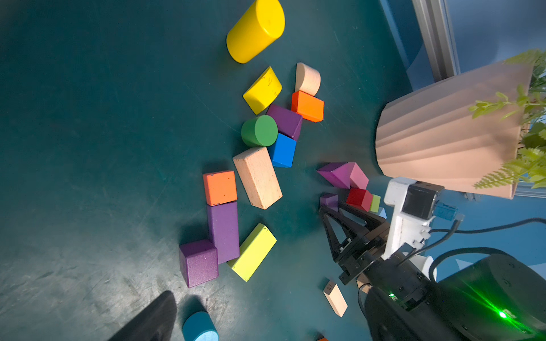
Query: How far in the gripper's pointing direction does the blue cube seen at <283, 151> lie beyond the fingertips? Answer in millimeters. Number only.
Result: 149
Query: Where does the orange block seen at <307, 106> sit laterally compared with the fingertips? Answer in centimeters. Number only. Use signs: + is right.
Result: +5.1
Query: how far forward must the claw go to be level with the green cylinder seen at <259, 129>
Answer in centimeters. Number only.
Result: 13.7
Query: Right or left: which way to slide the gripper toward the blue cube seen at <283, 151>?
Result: right
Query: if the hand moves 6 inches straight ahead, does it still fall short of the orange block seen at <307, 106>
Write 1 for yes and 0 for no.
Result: 1
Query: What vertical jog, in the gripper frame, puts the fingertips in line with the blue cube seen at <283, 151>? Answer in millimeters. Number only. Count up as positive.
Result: +21
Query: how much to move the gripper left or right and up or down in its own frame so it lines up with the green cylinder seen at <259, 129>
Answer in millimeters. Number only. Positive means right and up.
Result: [-10, +47]
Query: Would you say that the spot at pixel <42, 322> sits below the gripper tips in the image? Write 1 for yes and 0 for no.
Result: 1
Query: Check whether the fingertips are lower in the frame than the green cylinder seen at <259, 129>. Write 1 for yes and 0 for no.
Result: 1
